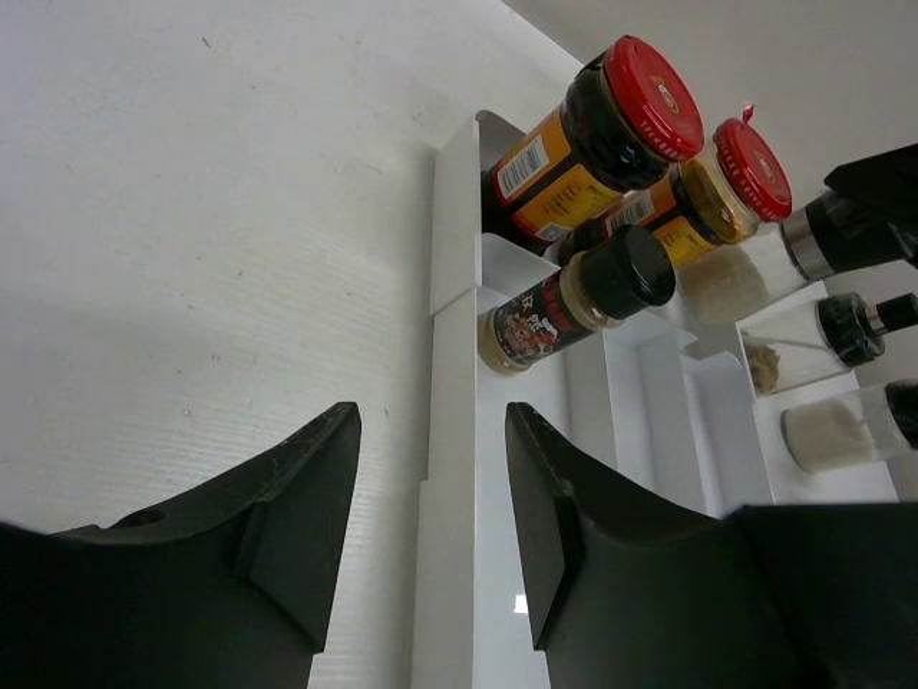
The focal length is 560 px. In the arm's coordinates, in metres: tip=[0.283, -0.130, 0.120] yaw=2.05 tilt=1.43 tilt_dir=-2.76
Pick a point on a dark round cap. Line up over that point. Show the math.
Dark round cap: pixel (626, 273)
Spot straight below the gripper: (276, 500)
Offset right in the image ~ 0.097 m
Offset up in the image ~ 0.088 m
Image right, in the arm's axes = (cos(yaw), sin(yaw)) = (cos(2.05), sin(2.05)) = (-0.461, 0.887)
Image up, in the arm's axes = (-sin(yaw), cos(yaw)) = (-0.887, -0.461)
Move = offset right * image right + offset up * image up = 0.097 * (-0.461, 0.887) + 0.088 * (-0.887, -0.461) = (-0.123, 0.045) m
Target = tip + move = (0.283, -0.130) + (-0.123, 0.045) = (0.160, -0.085) m
Distance to move = sqrt((-0.123)**2 + 0.045**2) = 0.131 m
Already lined up (within 0.02 m)? 0.131 >= 0.02, so no
